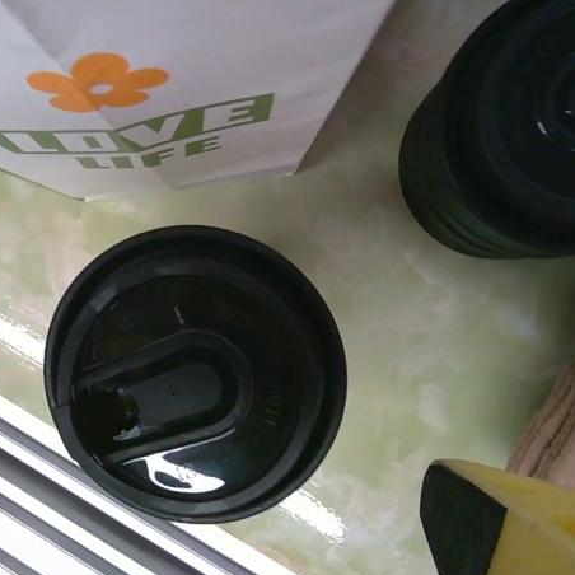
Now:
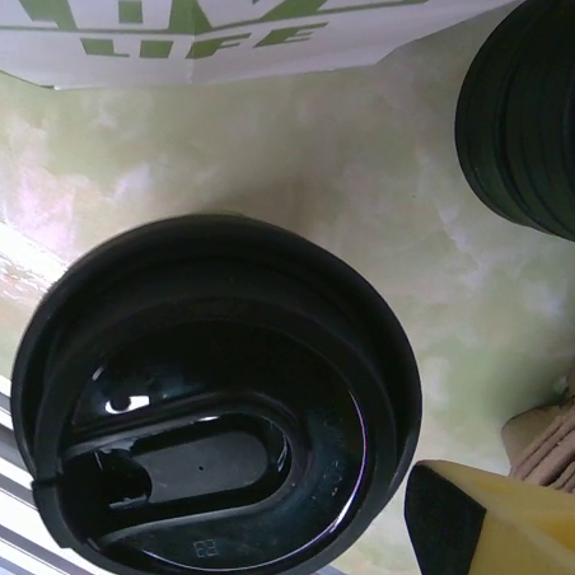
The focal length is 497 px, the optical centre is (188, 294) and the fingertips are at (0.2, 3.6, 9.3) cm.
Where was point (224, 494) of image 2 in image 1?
[192, 417]
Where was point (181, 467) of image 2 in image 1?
[159, 394]
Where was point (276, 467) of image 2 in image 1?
[229, 392]
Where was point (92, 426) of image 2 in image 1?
[96, 365]
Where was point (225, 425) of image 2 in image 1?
[189, 358]
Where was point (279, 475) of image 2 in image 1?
[231, 398]
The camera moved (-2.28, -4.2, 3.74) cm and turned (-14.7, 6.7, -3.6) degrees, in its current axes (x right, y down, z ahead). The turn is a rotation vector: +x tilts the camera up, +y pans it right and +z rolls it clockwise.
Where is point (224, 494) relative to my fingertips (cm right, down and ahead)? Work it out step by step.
Match in image 1: (192, 417)
Lens distortion: small
Without the rotation = (192, 417) rotated by (14.7, -6.7, 3.6) degrees = (131, 286)
Parallax in y = 286 − 494 = -208 px
Pixels from centre = 286 − 294 = -8 px
Depth = (focal length × move down − pixels from centre × move ahead) / parallax = (497 × (-4.2) − (-8) × 3.74) / (-208) = (-2087.4 − (-29.92)) / (-208) = -2057.48 / (-208) = 9.9 cm
Right of the camera = (x − centre x) × depth / focal length = (224 − 188) × 9.9 / 497 = 0.7 cm
Down from the camera = (y − centre y) × depth / focal length = (494 − 294) × 9.9 / 497 = 4.0 cm
Offset = (right, down, depth) − fingertips = (0.7, 4.0, 9.9) − (0.2, 3.6, 9.3) = (0.5, 0.4, 0.6) cm
Between the fingers? yes
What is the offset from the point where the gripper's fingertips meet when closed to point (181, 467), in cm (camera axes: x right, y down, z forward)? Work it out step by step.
Match in image 1: (159, 394)
Lens distortion: small
Without the rotation = (159, 394) rotated by (14.7, -6.7, 3.6) degrees = (99, 262)
Parallax in y = 262 − 467 = -205 px
Pixels from centre = 262 − 294 = -32 px
Depth = (focal length × move down − pixels from centre × move ahead) / parallax = (497 × (-4.2) − (-32) × 3.74) / (-205) = (-2087.4 − (-119.68)) / (-205) = -1967.72 / (-205) = 9.6 cm
Right of the camera = (x − centre x) × depth / focal length = (181 − 188) × 9.6 / 497 = -0.1 cm
Down from the camera = (y − centre y) × depth / focal length = (467 − 294) × 9.6 / 497 = 3.3 cm
Offset = (right, down, depth) − fingertips = (-0.1, 3.3, 9.6) − (0.2, 3.6, 9.3) = (-0.3, -0.3, 0.3) cm
Between the fingers? yes
